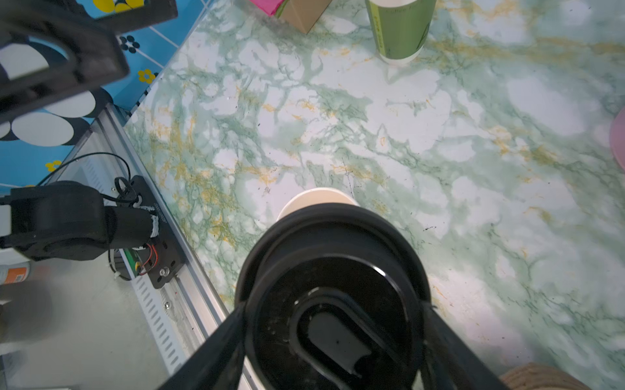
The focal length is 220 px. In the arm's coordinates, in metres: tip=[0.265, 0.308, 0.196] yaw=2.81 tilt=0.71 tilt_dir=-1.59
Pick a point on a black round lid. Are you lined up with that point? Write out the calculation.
Black round lid: at (334, 280)
Spot straight below the gripper: (325, 315)
Offset right in the image: about 0.008 m
Offset up in the image: about 0.016 m
Image right, in the arm's axes = (cos(yaw), sin(yaw)) = (cos(2.81), sin(2.81)) = (-0.946, 0.326)
Image up, in the arm's axes = (-sin(yaw), cos(yaw)) = (-0.326, -0.946)
Move = offset right * image right + offset up * image up = 0.008 * (-0.946, 0.326) + 0.016 * (-0.326, -0.946) = (-0.013, -0.013) m
New position = tip + move = (0.265, 0.308) + (-0.013, -0.013) = (0.252, 0.295) m
Length of the move = sqrt((-0.013)^2 + (-0.013)^2) = 0.018 m
Lined up (within 0.02 m)? 0.018 < 0.02, so yes
